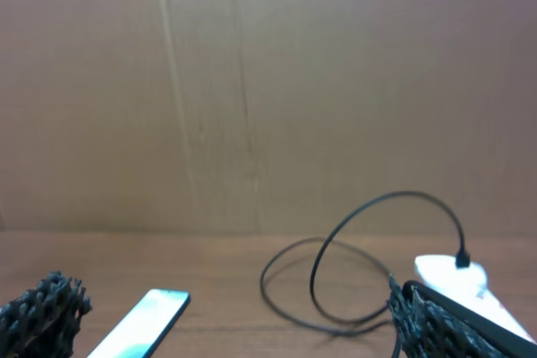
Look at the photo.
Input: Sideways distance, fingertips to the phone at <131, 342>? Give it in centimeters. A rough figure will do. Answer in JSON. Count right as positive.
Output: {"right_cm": -14}
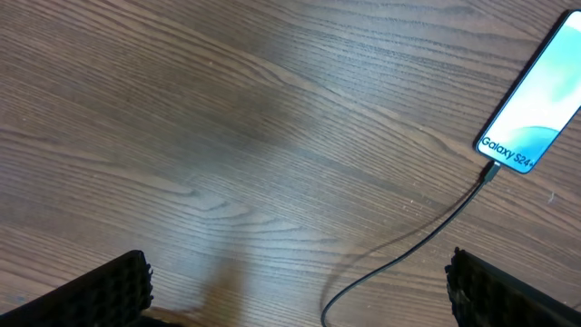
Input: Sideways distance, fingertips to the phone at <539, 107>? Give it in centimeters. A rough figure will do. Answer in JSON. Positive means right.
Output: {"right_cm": 26}
